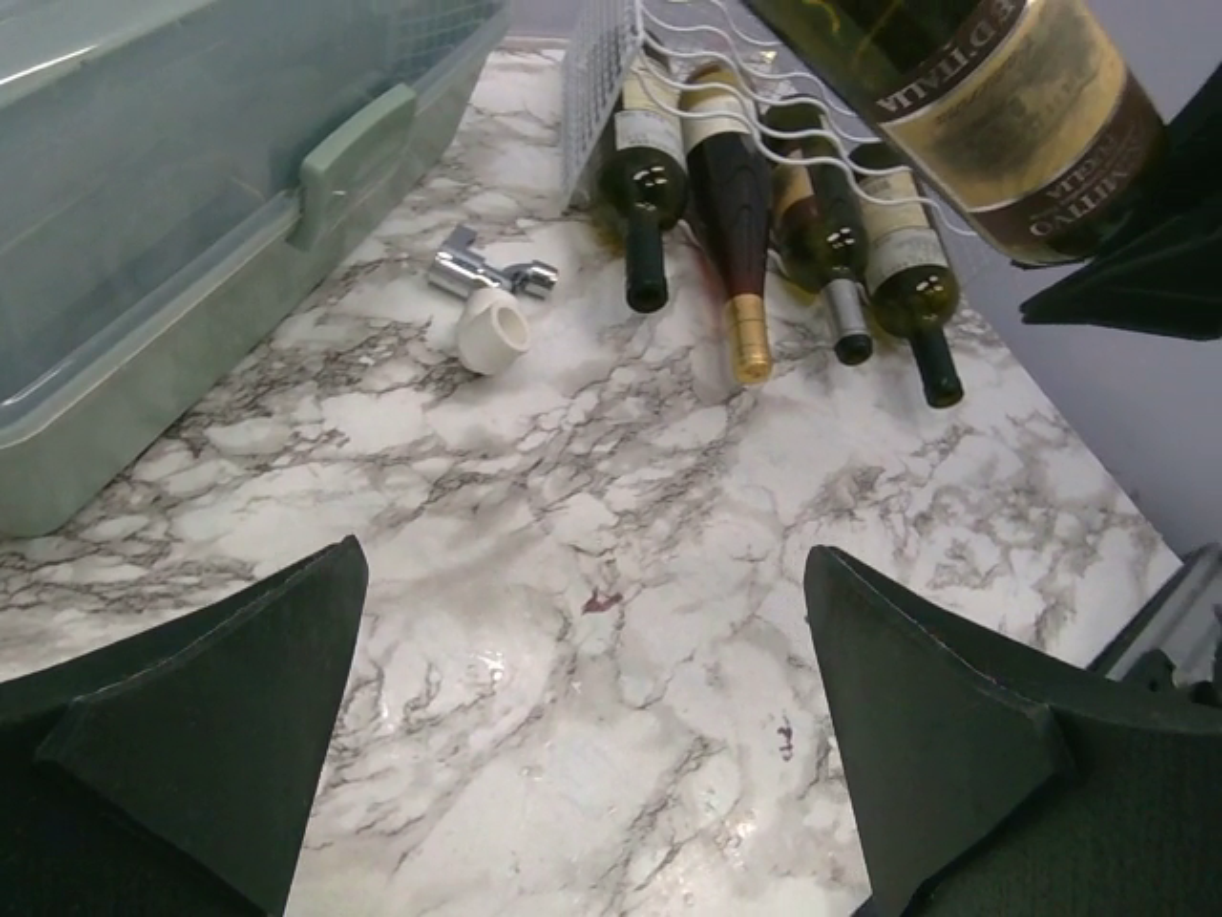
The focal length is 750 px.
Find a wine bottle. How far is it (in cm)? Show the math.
Position in the image: (728, 167)
Opposite edges: (694, 227), (768, 220)
Size in the image = sqrt((768 - 694)^2 + (227 - 220)^2) = 74 px
Physical size: about 5.9 cm
Distance = focal length * physical size / size in the image = 750 * 5.9 / 74 = 59.8 cm
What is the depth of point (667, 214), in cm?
55.0
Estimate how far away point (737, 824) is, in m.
0.395
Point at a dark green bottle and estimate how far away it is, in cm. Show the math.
Position in the image: (642, 180)
Opposite edges: (596, 179), (686, 179)
Size in the image = 686 - 596 = 90 px
Physical size: about 6.7 cm
Distance = focal length * physical size / size in the image = 750 * 6.7 / 90 = 55.8 cm
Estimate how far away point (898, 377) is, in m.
0.668
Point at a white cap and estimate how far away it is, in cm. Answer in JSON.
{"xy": [493, 333], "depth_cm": 42.5}
